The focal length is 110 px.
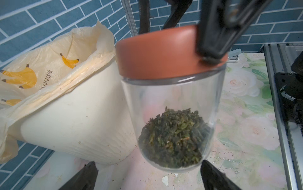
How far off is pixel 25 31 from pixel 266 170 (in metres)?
0.78

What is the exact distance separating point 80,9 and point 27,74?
367 mm

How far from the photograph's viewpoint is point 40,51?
27.4 centimetres

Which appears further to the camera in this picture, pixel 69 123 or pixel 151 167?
pixel 151 167

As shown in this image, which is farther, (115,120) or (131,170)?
(131,170)

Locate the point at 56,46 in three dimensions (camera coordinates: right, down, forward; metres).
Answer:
(-0.251, -0.143, 0.291)

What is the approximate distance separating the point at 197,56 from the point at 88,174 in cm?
10.2

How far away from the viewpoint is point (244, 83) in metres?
0.42

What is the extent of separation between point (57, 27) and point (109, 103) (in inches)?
17.27

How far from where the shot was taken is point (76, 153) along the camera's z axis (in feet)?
0.71

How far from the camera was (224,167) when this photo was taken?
0.923ft

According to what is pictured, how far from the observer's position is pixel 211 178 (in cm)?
7.9

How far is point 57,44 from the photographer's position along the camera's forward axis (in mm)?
290

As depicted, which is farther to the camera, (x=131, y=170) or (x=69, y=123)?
(x=131, y=170)

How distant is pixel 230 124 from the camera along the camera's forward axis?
13.54 inches

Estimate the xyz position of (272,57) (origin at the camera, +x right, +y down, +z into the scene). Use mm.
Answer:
(540, -180, 461)

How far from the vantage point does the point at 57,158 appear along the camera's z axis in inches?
16.56
